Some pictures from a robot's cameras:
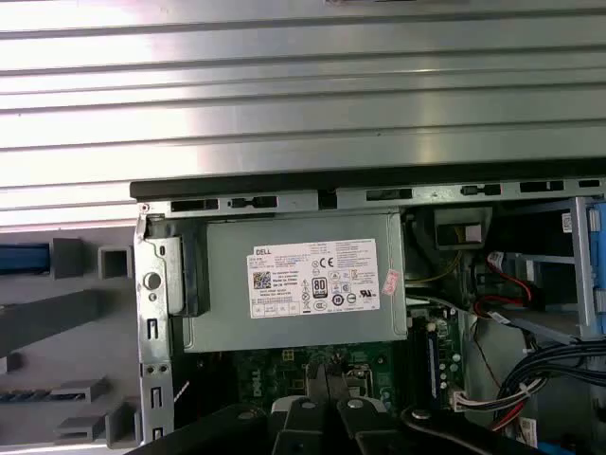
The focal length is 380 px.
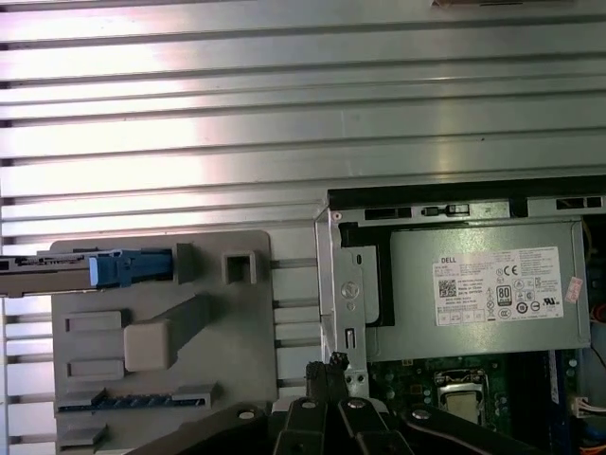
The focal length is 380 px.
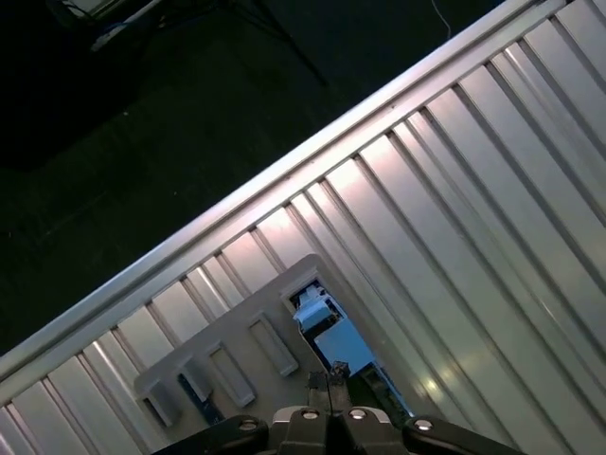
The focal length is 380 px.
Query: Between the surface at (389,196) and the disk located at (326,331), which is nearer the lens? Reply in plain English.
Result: It's the disk located at (326,331).
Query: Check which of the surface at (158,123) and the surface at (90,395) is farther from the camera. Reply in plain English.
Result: That's the surface at (158,123).
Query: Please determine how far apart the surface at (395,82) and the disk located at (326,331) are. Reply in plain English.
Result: They're about 26.7 centimeters apart.
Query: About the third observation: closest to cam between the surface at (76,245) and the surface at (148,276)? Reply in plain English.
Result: The surface at (148,276) is closer to the camera.
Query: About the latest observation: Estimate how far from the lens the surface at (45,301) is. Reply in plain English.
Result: Estimated at 114.4 centimeters.
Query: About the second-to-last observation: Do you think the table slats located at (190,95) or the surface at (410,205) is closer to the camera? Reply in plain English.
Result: Closer: the surface at (410,205)
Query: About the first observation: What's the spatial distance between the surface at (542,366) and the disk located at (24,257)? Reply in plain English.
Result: Best guess: 43.6 centimeters.
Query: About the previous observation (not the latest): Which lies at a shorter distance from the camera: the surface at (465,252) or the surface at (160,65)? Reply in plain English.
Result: The surface at (465,252) is the nearer one.
